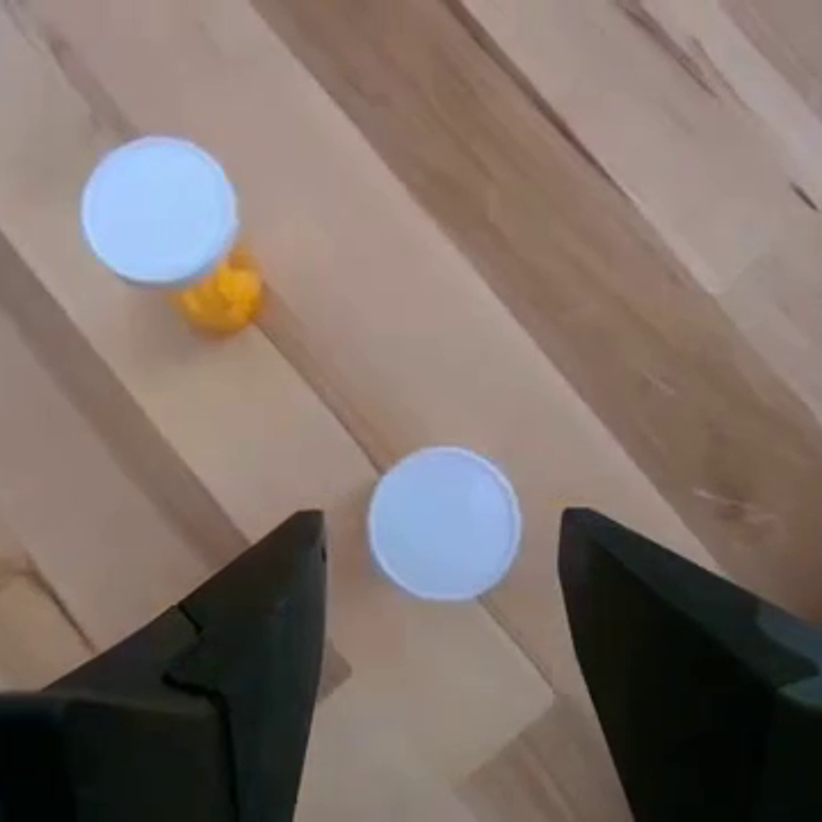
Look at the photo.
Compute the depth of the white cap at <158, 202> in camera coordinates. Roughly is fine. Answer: It's roughly 13 centimeters from the lens.
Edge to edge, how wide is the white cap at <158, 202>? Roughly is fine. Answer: About 3 centimeters.
